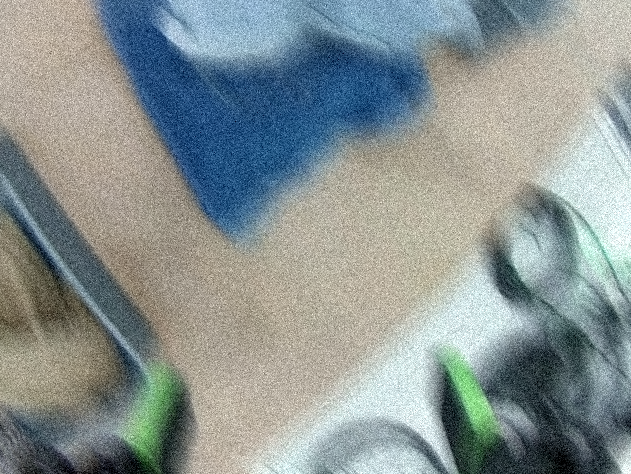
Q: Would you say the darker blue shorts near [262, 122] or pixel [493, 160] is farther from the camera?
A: pixel [493, 160]
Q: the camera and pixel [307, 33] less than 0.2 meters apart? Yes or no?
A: no
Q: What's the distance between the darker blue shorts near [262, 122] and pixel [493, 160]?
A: about 0.275 meters
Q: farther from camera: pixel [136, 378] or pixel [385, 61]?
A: pixel [385, 61]
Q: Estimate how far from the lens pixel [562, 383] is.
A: about 0.688 meters
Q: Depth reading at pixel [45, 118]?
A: about 0.408 meters
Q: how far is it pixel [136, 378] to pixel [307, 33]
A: about 0.319 meters
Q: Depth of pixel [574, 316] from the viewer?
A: about 0.703 meters
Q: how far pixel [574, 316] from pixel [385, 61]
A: about 0.570 meters
